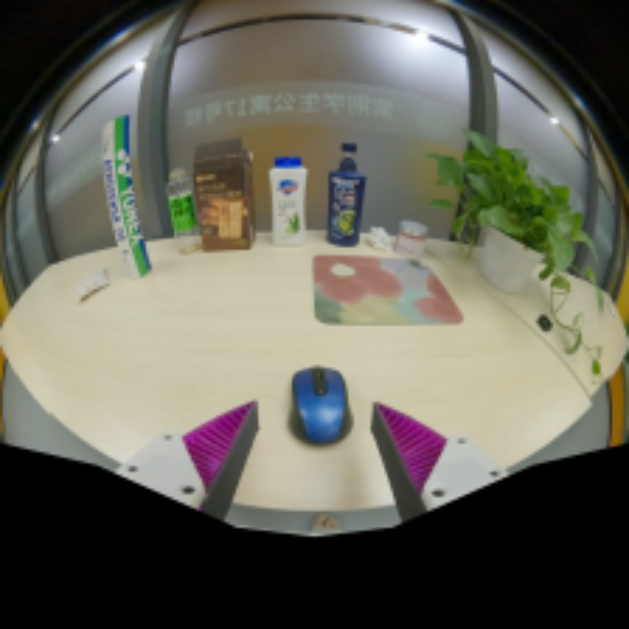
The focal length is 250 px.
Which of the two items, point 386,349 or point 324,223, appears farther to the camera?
point 324,223

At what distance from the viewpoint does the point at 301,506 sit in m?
0.17

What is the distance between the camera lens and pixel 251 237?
1.724 feet

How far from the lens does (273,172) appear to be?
1.421ft

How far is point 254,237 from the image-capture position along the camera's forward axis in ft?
1.82

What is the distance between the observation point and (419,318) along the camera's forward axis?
36.4 cm

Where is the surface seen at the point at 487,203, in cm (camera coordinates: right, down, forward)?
(35.0, -22.4, 36.7)

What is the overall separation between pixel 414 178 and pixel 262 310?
23.20 inches

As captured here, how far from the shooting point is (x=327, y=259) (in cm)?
49.4

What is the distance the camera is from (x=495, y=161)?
0.31 metres

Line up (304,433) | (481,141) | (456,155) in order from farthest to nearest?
(456,155), (481,141), (304,433)

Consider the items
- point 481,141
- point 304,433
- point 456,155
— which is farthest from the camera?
point 456,155

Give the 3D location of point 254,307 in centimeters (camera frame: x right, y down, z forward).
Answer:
(-9.5, -1.0, 37.8)

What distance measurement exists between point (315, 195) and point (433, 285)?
1.385 ft

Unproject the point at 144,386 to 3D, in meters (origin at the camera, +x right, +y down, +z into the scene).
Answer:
(-0.221, 0.094, 0.251)

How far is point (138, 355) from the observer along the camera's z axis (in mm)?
288

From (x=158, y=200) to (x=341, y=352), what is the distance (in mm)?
692

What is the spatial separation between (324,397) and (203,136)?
0.73m

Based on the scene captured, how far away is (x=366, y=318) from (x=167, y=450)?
0.32 meters

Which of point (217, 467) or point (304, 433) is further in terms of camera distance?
point (304, 433)

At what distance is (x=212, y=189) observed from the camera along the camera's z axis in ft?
1.42

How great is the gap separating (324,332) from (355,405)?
0.385 feet

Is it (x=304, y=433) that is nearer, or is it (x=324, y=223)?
(x=304, y=433)
